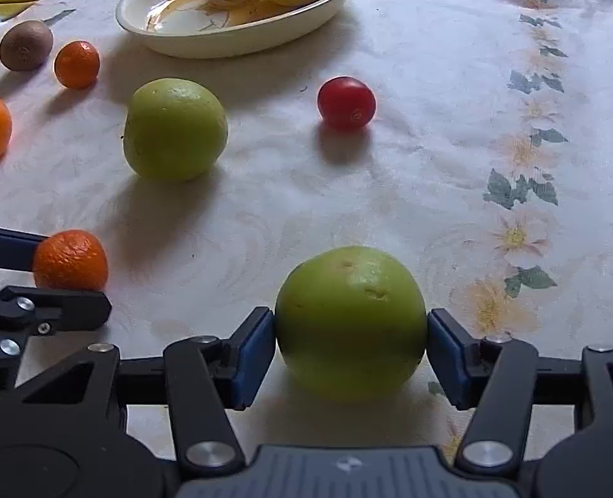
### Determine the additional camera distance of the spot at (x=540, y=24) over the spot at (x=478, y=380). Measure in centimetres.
Around 21.0 cm

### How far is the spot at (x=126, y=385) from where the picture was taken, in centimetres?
Around 8.9 cm

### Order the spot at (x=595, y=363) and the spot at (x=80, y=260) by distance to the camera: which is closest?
The spot at (x=595, y=363)

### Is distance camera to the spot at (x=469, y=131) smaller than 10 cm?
No

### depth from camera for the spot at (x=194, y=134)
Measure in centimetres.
Around 21.4 cm

